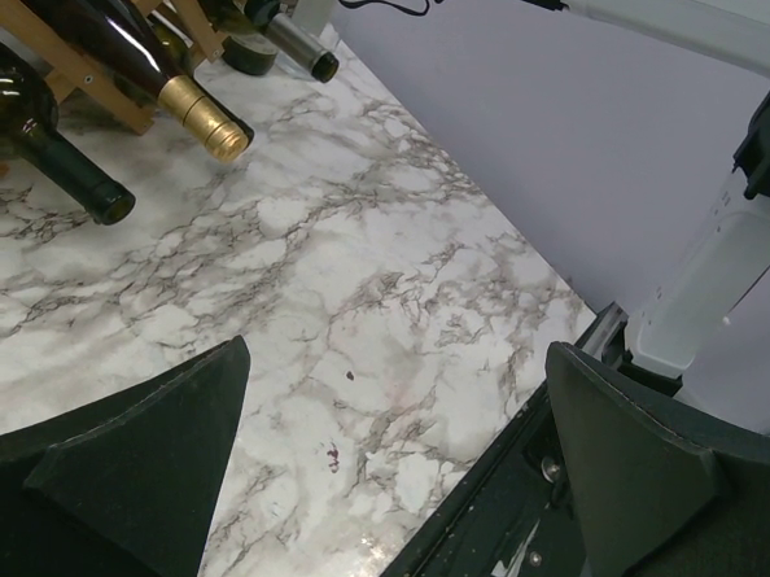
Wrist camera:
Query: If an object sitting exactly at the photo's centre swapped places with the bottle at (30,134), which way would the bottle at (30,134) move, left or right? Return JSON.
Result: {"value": "right"}
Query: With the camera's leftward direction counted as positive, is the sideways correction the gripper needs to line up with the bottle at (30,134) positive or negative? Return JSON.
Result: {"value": "positive"}
